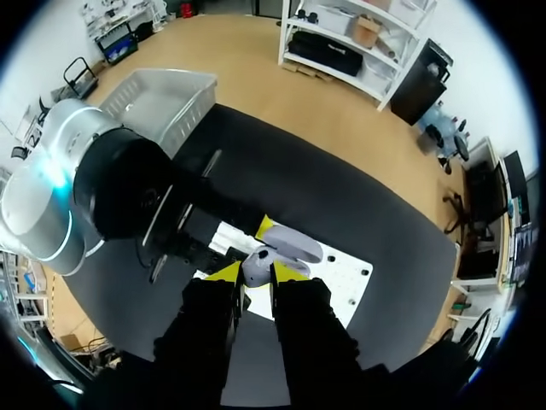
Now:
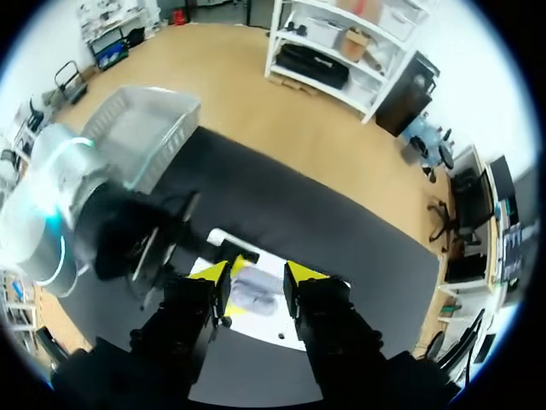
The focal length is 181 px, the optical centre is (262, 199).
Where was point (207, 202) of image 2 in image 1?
[226, 175]
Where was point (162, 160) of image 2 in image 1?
[179, 134]
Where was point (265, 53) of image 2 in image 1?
[277, 41]
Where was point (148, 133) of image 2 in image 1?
[163, 113]
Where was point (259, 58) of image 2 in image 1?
[271, 47]
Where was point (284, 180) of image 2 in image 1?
[305, 155]
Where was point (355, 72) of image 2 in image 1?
[369, 58]
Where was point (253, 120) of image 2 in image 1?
[268, 106]
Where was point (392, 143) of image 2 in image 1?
[407, 131]
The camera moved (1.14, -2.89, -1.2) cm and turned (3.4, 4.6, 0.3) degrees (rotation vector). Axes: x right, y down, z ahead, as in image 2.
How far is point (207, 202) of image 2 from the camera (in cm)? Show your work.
In image 1: (226, 175)
Lens distortion: small
Corrected for the turn = (226, 175) rotated by (-3.4, -4.6, -0.3) degrees = (211, 186)
Shift in y = 186 − 202 = -16 px
Pixels from centre = 186 − 199 = -13 px
Depth = (focal length × move down − pixels from centre × move ahead) ÷ shift = (181 × (-2.89) − (-13) × (-1.2)) ÷ (-16) = (-523.09 − 15.6) ÷ (-16) = -538.69 ÷ (-16) = 33.7 cm
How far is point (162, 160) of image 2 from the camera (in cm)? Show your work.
In image 1: (179, 134)
Lens distortion: too large to triangulate
Depth by eye ≈ 32.4 cm
